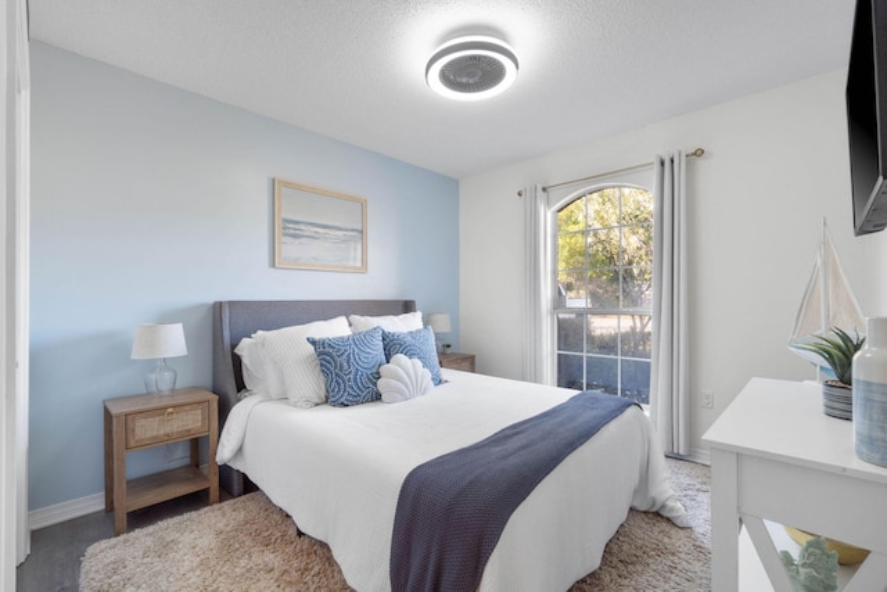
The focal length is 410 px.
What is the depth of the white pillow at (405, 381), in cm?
240.2
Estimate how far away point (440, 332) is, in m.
3.891
